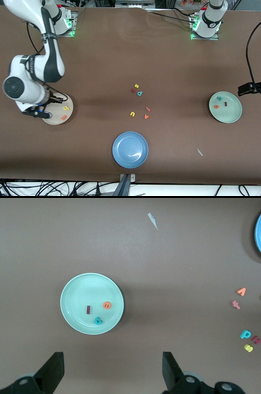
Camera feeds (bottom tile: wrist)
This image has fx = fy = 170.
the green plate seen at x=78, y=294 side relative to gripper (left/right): Left.
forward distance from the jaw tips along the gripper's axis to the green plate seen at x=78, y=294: 37.2 cm.
